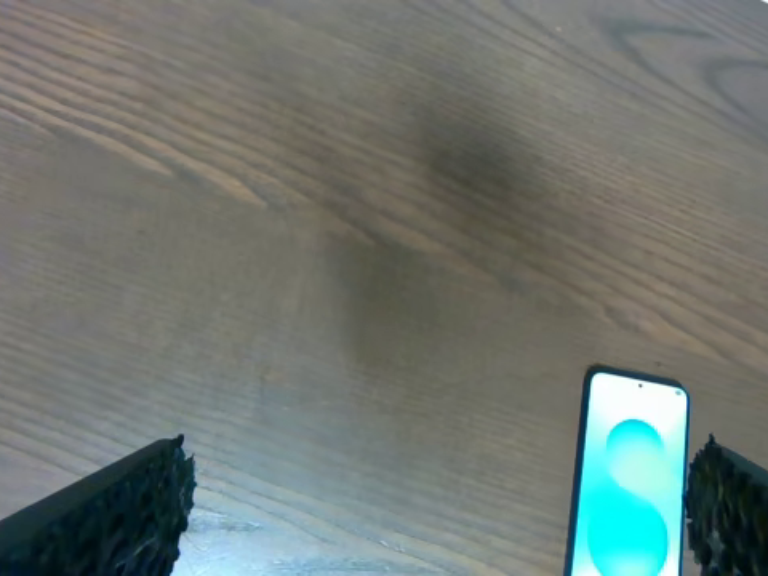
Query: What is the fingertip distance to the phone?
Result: 285 mm
